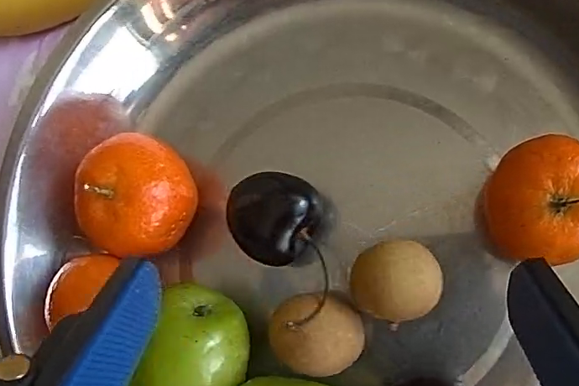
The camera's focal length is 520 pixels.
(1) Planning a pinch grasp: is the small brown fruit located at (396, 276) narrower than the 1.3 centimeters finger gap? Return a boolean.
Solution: false
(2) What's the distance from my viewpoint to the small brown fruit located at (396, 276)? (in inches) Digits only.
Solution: 5.2
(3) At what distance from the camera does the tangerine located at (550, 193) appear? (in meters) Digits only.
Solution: 0.125
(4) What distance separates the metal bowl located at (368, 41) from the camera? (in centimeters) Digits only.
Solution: 17.6
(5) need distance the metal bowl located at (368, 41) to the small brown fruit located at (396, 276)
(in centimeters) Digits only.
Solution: 8.2
